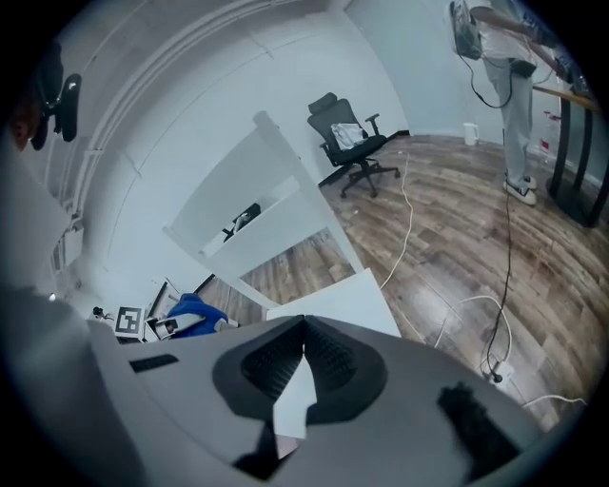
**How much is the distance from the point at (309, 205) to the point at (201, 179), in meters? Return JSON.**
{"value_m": 2.211}

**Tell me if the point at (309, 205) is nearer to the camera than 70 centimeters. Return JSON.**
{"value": true}

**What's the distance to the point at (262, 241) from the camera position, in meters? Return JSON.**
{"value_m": 0.315}

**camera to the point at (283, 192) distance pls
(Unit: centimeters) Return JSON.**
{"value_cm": 212.3}

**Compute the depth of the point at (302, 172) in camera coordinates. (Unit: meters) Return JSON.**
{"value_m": 0.235}

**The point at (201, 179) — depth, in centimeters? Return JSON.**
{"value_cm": 165.5}

